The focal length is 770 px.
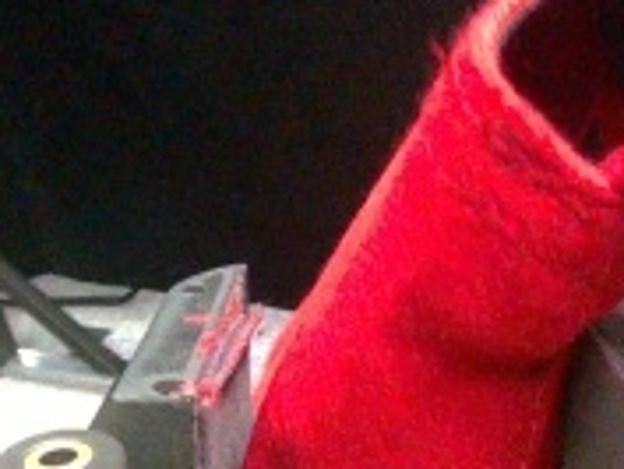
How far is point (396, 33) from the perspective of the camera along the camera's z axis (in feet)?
3.83

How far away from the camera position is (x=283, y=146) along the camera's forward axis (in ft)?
4.40

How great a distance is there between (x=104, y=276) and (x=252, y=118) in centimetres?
57.9

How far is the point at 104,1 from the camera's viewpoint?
134.6 cm

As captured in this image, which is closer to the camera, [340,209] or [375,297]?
[375,297]

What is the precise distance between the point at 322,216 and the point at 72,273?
2.164 ft

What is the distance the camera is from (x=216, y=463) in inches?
3.16

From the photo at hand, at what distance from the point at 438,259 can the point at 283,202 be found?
1.31m

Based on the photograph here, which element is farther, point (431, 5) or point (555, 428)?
point (431, 5)

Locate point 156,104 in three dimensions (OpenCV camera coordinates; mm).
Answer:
(-279, -232, 1409)

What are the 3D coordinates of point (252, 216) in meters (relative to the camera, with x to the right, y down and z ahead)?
(-0.112, -0.030, 1.451)

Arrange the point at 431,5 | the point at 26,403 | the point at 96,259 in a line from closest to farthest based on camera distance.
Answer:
1. the point at 26,403
2. the point at 431,5
3. the point at 96,259

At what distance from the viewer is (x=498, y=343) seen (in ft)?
0.27

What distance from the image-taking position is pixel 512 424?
88 millimetres

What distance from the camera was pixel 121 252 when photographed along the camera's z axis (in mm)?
1637

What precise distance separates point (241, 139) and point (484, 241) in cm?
130.0

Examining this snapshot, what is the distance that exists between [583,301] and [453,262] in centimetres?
2.0

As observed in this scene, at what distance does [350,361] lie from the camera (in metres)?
0.09

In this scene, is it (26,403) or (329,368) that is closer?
(329,368)

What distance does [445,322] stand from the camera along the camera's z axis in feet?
0.30

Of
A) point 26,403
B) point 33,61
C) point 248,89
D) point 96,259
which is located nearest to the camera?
point 26,403

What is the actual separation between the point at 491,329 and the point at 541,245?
12mm

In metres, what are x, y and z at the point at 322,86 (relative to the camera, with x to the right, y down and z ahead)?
(0.017, -0.235, 1.256)
